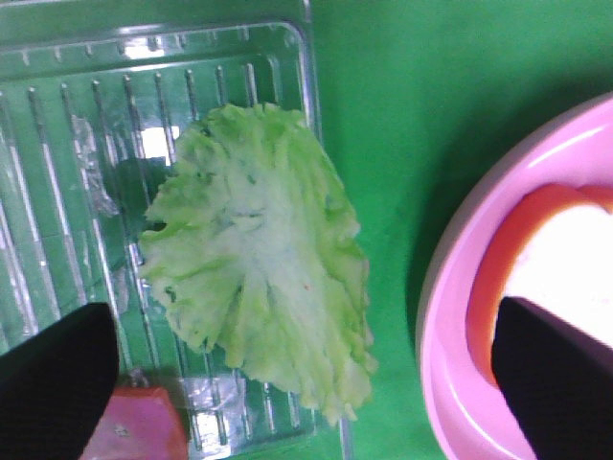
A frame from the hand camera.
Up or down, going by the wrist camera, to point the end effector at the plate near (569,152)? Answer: up
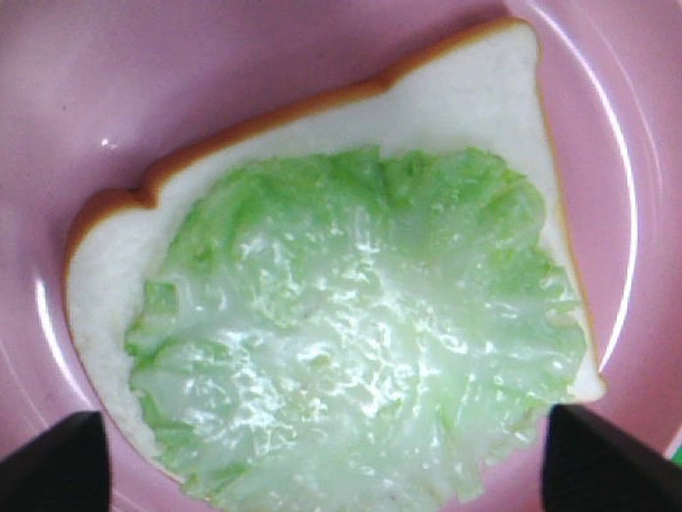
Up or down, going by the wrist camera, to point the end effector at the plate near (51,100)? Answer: up
